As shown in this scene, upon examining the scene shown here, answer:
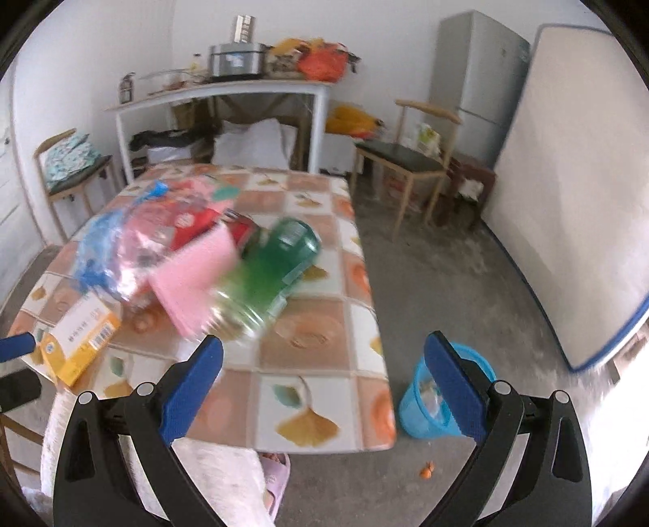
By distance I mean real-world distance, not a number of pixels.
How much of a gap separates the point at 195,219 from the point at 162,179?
0.442 metres

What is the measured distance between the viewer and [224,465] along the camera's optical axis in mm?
171

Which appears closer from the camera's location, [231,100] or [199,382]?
[199,382]

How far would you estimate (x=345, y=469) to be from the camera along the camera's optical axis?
1.626 feet

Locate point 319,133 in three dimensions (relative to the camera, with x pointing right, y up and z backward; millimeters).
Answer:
(-6, 582, -974)

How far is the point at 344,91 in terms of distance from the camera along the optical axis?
6.041 ft

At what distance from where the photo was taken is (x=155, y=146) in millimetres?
1109

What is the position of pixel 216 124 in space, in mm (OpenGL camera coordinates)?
(-699, 952, -1364)

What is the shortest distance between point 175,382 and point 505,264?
1676 mm

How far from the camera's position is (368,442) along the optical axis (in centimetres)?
18.3

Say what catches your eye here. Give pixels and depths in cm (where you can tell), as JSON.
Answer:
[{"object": "fridge", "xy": [478, 69]}, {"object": "blue basket", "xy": [438, 405]}, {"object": "pink sponge", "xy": [194, 275], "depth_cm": 24.0}, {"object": "white bench table", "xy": [230, 88], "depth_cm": 82.7}, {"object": "tiled table", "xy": [325, 390], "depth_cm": 21.9}, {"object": "green plastic bottle", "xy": [267, 268], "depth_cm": 25.6}]

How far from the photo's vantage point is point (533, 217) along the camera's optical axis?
3.502 ft

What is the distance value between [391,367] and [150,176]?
38.29 inches

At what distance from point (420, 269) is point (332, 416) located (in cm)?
104.2

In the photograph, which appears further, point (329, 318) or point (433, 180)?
point (433, 180)

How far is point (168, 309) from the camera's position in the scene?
222 mm

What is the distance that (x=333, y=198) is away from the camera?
0.525 metres

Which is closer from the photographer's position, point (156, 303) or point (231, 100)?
point (156, 303)
